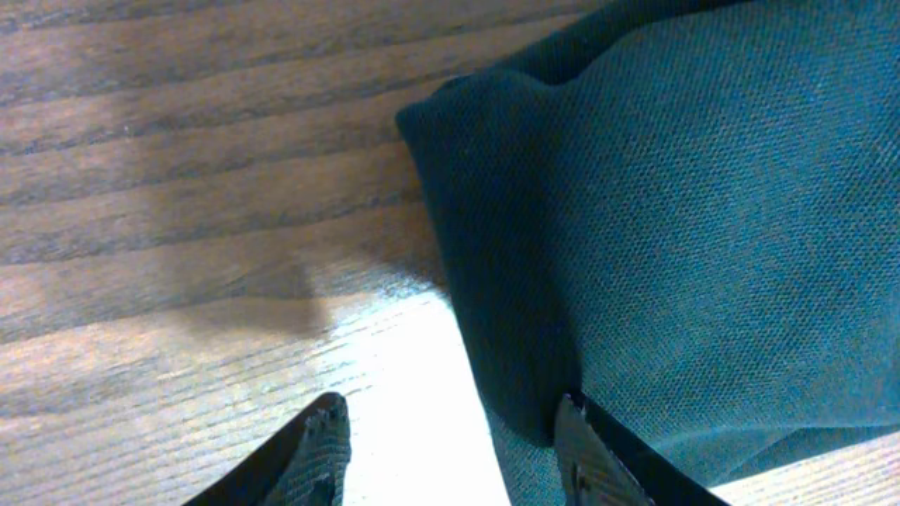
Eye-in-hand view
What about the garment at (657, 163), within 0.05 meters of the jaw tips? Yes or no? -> No
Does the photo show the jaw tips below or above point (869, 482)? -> Above
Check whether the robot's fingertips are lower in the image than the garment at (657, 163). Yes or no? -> Yes
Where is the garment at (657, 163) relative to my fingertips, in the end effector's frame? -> 0.041 meters right, 0.049 meters up and 0.018 meters forward
